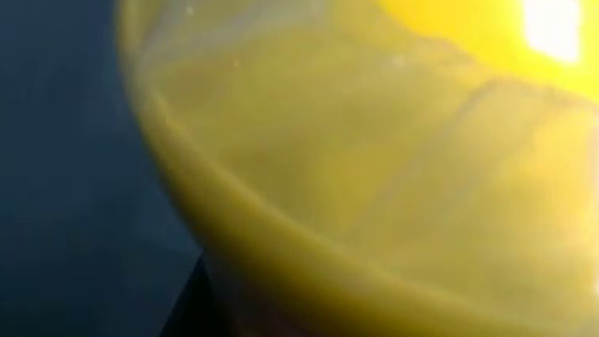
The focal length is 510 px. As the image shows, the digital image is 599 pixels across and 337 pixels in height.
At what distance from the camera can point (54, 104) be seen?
0.976 feet

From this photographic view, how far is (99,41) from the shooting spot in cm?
33.6

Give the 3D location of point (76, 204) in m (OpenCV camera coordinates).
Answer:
(-0.110, 0.019, 0.257)

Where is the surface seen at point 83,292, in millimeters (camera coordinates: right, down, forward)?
(-97, 56, 230)

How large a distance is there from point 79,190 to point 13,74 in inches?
3.84

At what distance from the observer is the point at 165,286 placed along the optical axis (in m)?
0.23

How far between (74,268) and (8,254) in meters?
0.03

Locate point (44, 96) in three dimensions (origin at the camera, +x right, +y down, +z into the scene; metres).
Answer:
(-0.145, -0.040, 0.301)

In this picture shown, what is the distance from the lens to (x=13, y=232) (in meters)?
0.24

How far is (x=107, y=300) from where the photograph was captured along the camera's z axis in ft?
0.75

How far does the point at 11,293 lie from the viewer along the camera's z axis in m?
0.23

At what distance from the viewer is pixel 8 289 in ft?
0.74

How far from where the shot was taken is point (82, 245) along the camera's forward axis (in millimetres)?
244

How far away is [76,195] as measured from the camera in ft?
0.86
